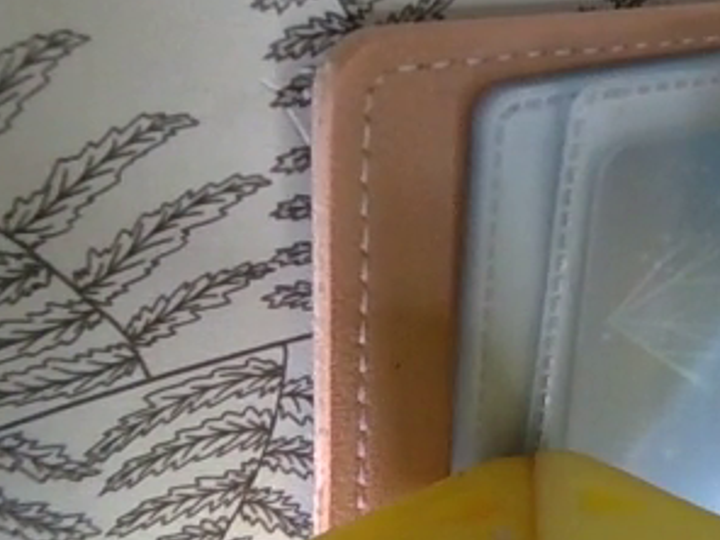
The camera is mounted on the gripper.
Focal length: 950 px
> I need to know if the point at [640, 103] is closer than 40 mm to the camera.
nope
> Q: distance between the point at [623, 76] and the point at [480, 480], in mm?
38 mm
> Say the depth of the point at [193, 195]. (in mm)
76 mm
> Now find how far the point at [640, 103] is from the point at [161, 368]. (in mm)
47 mm
